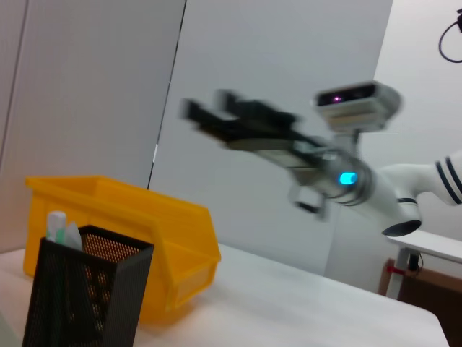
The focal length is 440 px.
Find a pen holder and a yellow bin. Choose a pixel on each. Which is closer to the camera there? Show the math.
Pen holder: pixel (89, 292), depth ≈ 35.4 cm
Yellow bin: pixel (178, 227), depth ≈ 59.9 cm
Compare the depths: 35.4 < 59.9
Answer: pen holder
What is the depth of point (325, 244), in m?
0.864
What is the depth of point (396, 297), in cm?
216.2
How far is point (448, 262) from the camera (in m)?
2.747
